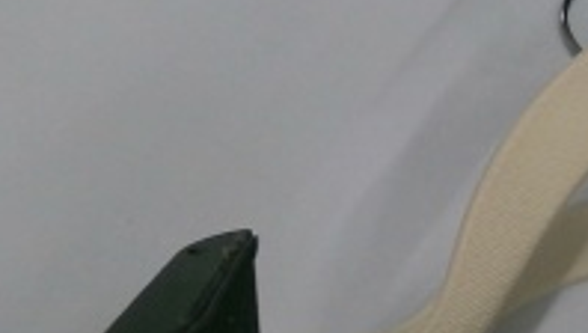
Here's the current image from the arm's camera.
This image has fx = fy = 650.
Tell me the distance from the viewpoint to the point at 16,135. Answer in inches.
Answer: About 7.8 in from the camera.
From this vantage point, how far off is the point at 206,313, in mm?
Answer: Estimated at 77 mm.
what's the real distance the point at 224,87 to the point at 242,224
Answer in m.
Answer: Best guess: 0.044 m.
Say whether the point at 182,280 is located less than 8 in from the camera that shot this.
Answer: yep
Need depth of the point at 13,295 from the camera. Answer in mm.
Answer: 172 mm or so.
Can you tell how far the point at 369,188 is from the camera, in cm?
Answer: The depth is 17.1 cm.
